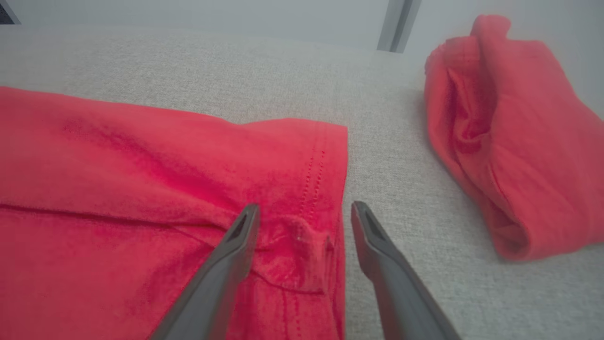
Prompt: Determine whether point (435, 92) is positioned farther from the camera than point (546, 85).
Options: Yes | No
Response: Yes

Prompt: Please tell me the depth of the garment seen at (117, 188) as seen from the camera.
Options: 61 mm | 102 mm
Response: 102 mm

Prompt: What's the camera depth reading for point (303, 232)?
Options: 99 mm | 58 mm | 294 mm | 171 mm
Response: 99 mm

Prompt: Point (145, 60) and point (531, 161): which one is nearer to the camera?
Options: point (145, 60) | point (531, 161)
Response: point (531, 161)

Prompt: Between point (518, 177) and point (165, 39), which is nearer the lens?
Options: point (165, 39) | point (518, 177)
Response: point (518, 177)

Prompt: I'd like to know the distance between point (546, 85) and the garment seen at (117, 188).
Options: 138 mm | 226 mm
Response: 226 mm

